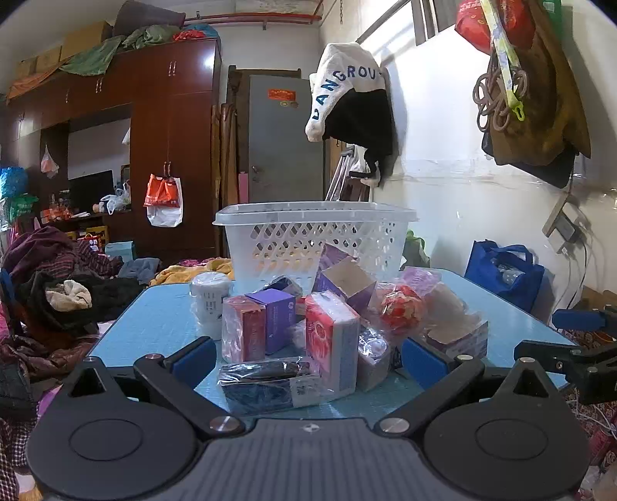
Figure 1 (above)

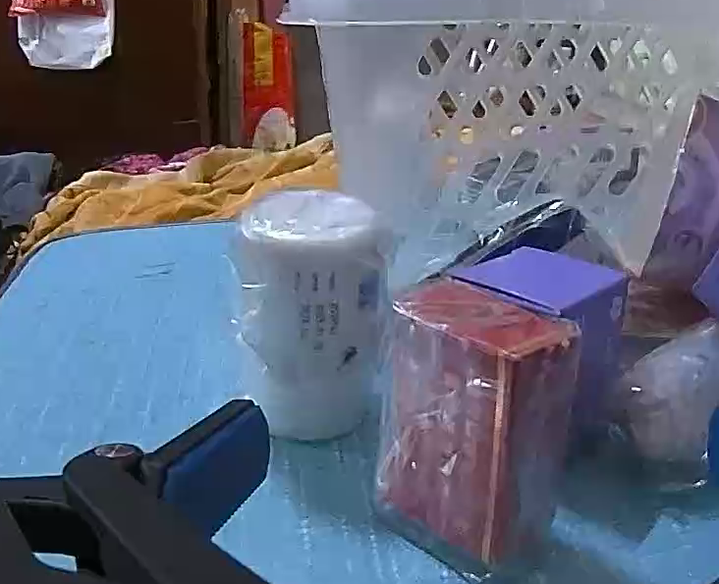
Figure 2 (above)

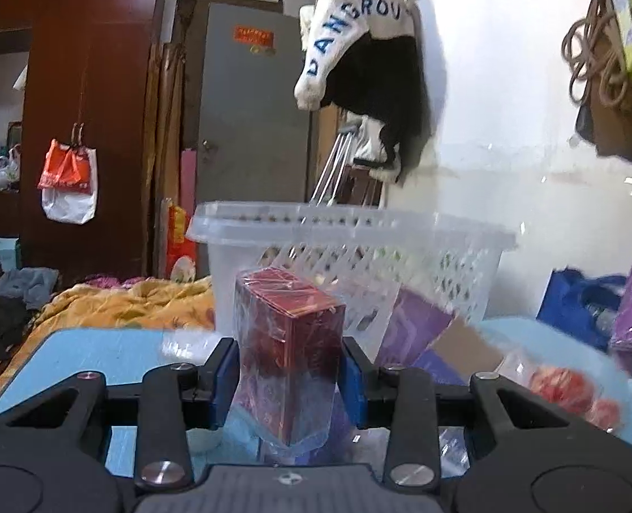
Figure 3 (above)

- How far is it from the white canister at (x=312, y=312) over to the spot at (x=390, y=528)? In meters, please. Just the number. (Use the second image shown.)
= 0.06
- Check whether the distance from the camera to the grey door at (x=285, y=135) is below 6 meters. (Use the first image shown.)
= yep
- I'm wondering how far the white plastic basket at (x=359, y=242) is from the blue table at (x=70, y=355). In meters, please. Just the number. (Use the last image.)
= 0.27
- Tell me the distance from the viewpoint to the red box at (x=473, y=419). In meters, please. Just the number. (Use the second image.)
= 0.15
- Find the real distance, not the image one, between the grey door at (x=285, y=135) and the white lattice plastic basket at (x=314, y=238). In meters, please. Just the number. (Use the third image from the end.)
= 2.62
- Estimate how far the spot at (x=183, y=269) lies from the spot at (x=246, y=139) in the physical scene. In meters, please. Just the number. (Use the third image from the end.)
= 1.81
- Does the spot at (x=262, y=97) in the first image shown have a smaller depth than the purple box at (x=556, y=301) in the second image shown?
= nope
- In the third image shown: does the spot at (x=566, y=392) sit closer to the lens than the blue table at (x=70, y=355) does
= yep
